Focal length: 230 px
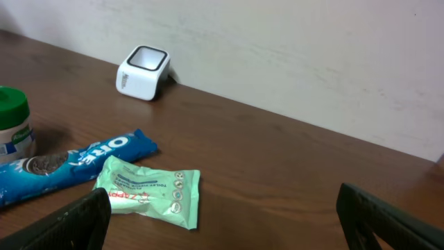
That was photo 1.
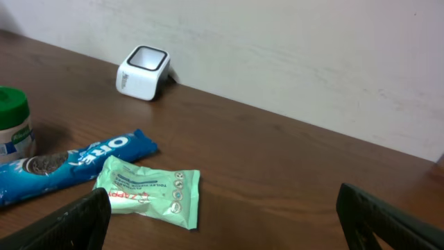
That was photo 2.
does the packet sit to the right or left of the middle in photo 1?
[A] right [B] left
B
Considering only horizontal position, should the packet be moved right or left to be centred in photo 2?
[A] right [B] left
A
